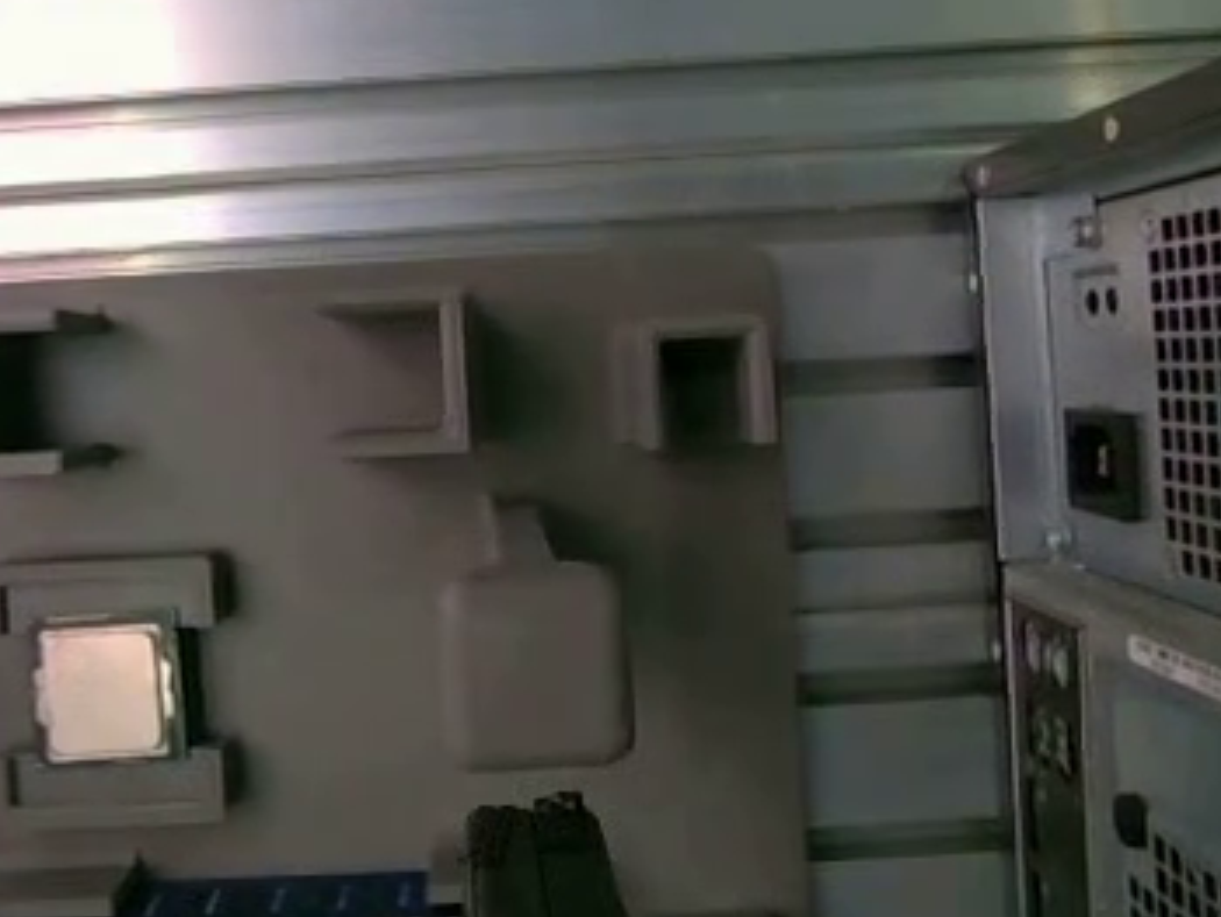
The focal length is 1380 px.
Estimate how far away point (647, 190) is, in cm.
35.8
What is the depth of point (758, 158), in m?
0.358
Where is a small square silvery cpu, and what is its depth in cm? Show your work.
Location: (109, 706)
Edges: (36, 692), (176, 692)
Apparent span = 176 - 36 = 140 px
True span ≈ 3.4 cm
Depth = focal length · true span / apparent span = 1380 · 3.4 / 140 = 33.5 cm
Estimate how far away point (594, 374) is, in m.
0.350
